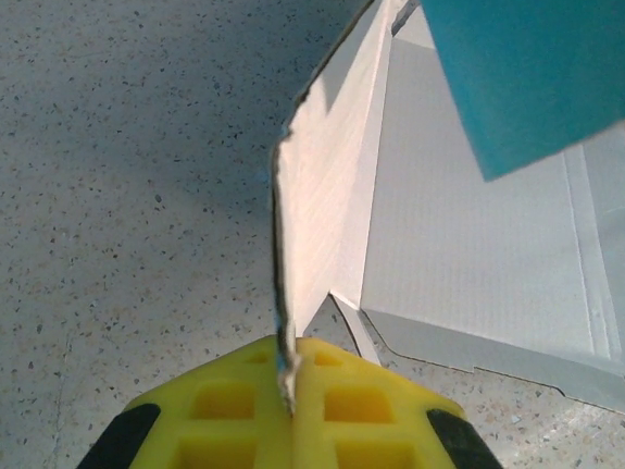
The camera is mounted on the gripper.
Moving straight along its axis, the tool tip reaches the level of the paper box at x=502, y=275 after 13 cm.
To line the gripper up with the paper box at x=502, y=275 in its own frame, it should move 12 cm right and 7 cm down.
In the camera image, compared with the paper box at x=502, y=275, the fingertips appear lower.
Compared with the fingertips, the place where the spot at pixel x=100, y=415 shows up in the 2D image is lower.
